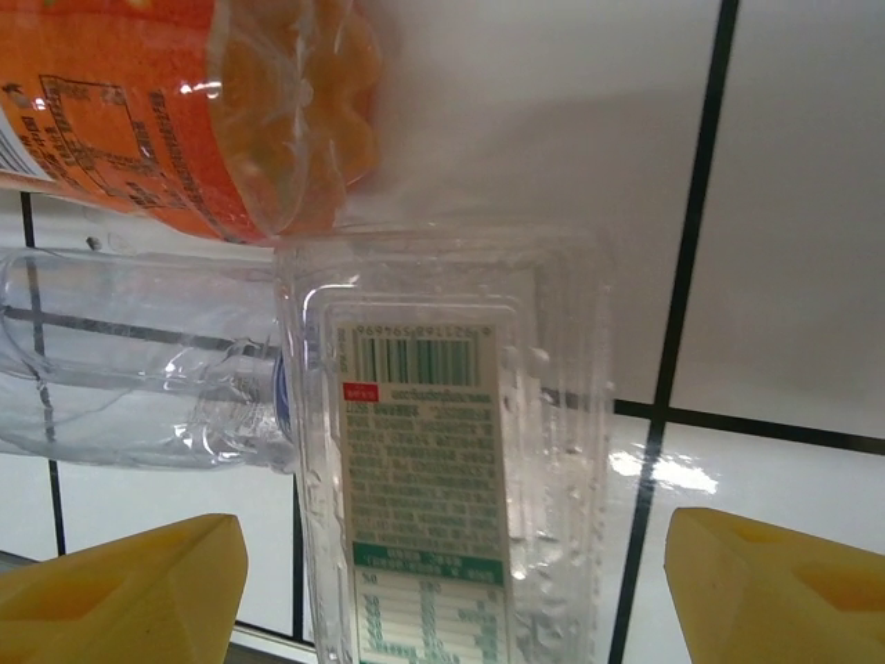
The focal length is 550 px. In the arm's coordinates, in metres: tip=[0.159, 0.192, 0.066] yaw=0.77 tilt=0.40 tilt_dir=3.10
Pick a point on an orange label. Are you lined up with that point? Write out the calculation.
Orange label: at (108, 89)
Going straight down, the gripper lands at: (454, 539)
Offset right in the image: about -0.056 m
Offset up in the image: about 0.076 m
Image right, in the arm's axes = (cos(yaw), sin(yaw)) = (cos(0.77), sin(0.77)) = (0.718, 0.696)
Image up, in the arm's axes = (-sin(yaw), cos(yaw)) = (-0.696, 0.718)
Move = offset right * image right + offset up * image up = -0.056 * (0.718, 0.696) + 0.076 * (-0.696, 0.718) = (-0.093, 0.016) m
Goal = tip + move = (0.159, 0.192) + (-0.093, 0.016) = (0.066, 0.208) m
Length of the move = sqrt((-0.093)^2 + 0.016^2) = 0.094 m
Lined up (within 0.02 m)? 0.094 >= 0.02, so no
